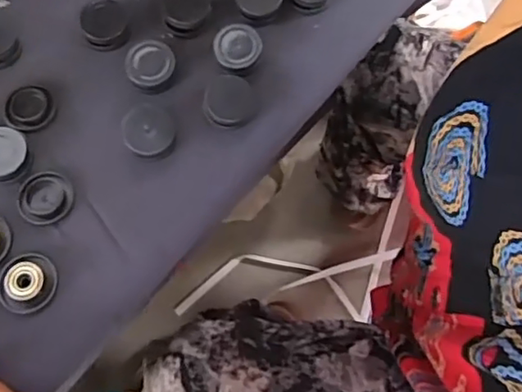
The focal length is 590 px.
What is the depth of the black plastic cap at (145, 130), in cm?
38.5
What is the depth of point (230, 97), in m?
0.384
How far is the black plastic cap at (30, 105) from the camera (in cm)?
38.7
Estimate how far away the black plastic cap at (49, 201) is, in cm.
37.0
